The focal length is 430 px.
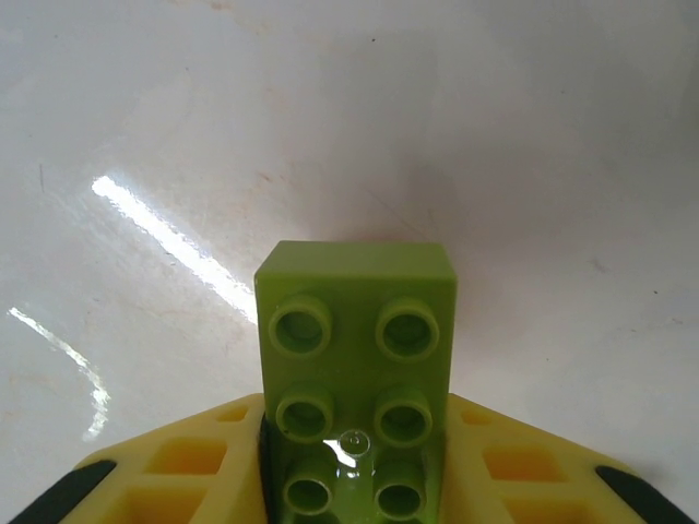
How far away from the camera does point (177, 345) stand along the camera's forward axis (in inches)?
5.49

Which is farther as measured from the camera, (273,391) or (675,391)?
(675,391)

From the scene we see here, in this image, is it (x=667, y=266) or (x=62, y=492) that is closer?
(x=62, y=492)

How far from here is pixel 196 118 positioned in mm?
112

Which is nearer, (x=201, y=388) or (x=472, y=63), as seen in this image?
(x=472, y=63)

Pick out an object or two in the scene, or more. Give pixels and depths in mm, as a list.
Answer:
- lime green brick [355, 317]: 72 mm

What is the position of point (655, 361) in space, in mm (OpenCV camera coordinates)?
(95, 31, 131)

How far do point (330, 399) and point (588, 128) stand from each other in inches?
3.60

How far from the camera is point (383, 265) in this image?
7.5 cm

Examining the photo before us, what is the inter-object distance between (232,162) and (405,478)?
8.7 cm

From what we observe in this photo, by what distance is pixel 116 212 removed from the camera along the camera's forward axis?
0.12m

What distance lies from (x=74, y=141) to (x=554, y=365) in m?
0.15

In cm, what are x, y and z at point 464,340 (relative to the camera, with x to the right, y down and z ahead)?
(3.6, 2.4, 13.2)

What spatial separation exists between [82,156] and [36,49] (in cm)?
2.7

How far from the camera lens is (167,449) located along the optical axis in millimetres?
69

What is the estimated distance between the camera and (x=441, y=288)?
0.230 ft

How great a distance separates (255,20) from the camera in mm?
102

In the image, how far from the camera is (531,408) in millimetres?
141
